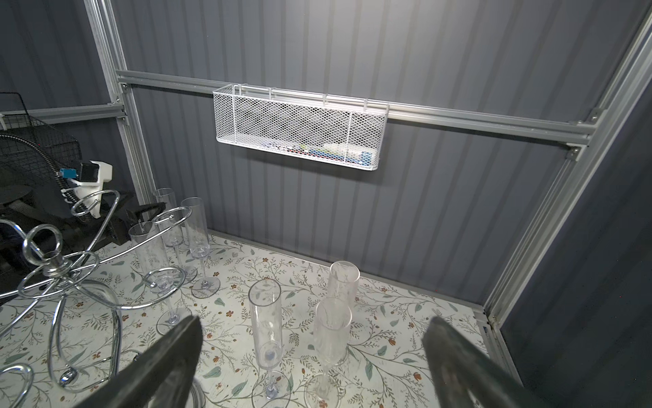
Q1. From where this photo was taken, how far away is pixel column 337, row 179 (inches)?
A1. Approximately 25.4 in.

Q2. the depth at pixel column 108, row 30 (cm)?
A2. Approximately 65.8 cm.

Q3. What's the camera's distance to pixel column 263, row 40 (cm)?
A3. Approximately 55.9 cm.

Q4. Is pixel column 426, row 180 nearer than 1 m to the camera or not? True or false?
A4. True.

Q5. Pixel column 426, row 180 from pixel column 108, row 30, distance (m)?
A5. Approximately 0.970 m.

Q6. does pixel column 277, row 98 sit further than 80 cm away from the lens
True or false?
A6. False.

